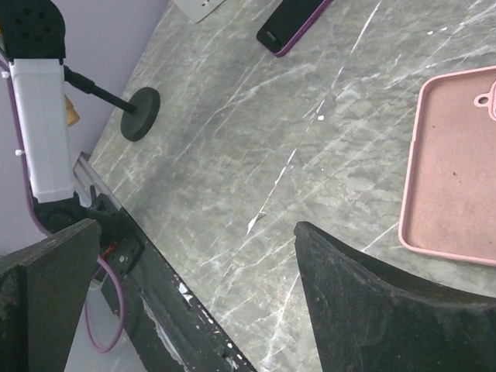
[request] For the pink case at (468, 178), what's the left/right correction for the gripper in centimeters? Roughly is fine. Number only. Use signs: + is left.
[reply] -20
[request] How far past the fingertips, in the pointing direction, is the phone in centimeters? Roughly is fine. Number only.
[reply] 36
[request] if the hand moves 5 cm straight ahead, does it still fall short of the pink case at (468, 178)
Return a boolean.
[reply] True
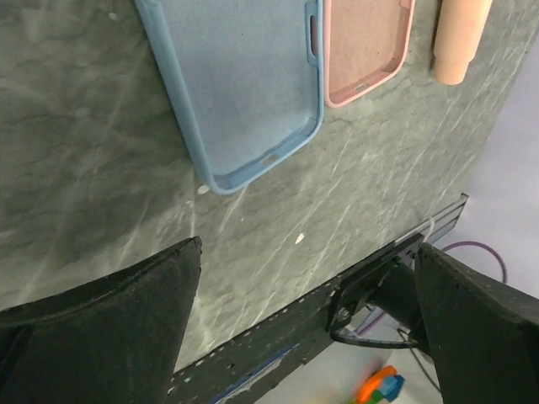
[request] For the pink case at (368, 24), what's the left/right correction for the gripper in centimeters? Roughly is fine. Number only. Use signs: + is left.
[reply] -3
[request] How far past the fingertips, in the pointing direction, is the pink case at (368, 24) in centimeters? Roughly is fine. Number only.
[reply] 13
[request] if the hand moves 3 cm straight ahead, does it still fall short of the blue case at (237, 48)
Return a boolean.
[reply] True
